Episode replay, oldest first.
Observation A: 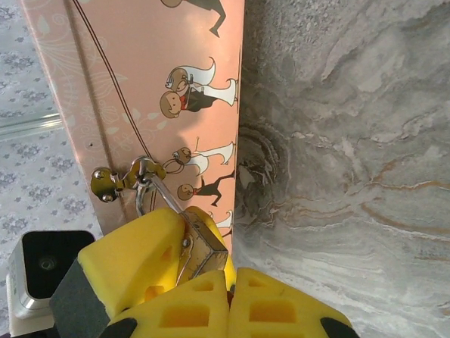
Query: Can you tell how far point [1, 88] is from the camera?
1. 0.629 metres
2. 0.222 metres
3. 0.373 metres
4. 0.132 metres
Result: 1.
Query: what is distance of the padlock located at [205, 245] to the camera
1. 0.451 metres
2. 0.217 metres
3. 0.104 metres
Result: 3.
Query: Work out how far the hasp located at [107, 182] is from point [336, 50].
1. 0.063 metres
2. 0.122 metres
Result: 2.
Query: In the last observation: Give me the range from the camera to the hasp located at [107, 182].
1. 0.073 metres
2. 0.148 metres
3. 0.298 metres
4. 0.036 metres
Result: 2.
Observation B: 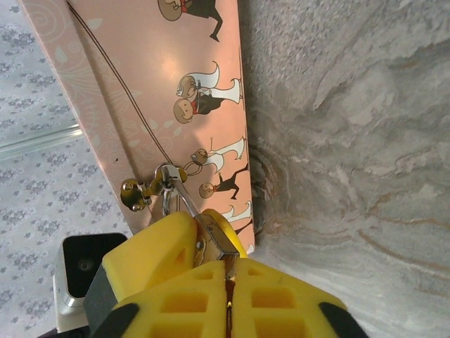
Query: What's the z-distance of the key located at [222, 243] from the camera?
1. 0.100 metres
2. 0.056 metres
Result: 1.
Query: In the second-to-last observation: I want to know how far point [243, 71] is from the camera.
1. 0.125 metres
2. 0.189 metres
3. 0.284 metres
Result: 2.
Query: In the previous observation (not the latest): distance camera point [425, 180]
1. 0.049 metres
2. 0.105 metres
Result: 2.
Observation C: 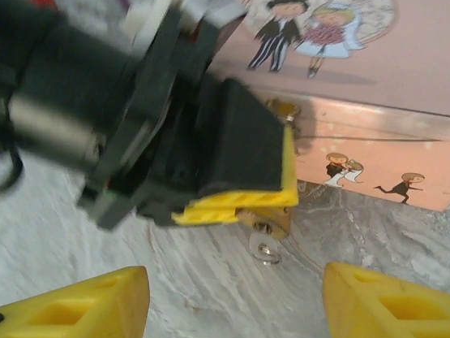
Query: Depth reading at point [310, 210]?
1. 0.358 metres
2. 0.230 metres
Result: 2.
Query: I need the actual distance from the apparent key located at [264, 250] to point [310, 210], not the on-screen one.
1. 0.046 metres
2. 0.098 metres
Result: 1.
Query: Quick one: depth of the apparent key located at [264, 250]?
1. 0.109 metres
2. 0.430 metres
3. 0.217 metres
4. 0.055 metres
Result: 3.
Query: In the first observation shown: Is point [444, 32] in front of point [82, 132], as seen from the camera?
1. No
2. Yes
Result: 2.
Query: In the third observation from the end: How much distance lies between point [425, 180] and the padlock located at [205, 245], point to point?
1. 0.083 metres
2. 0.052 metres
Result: 1.
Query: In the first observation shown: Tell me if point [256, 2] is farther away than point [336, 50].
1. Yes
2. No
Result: 1.
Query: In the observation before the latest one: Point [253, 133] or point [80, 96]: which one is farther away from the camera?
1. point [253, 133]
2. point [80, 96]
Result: 1.
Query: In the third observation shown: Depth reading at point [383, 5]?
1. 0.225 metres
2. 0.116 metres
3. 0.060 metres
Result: 1.
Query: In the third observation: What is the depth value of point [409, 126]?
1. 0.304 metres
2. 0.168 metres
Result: 2.
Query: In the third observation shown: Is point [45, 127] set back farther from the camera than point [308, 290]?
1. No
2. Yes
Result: 1.
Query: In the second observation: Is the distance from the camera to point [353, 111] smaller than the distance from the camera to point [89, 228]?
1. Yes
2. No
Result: 1.
